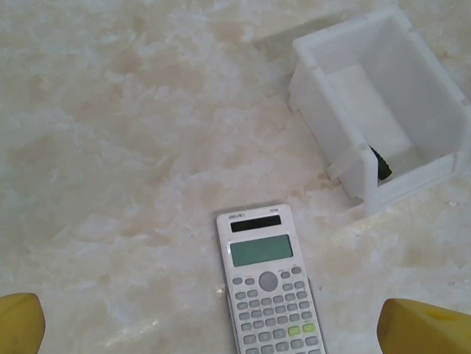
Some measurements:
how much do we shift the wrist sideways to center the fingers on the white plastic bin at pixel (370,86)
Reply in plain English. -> Roughly 19.2 cm to the right for the white plastic bin.
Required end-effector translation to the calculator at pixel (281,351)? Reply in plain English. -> Should be 6.5 cm to the right, 19.7 cm down and 14.4 cm forward.
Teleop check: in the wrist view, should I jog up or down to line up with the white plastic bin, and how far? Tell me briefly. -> 0.5 cm up in the tool frame.
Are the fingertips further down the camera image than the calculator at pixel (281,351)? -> No.
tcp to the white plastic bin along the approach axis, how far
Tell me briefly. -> 35.1 cm in the pointing direction.
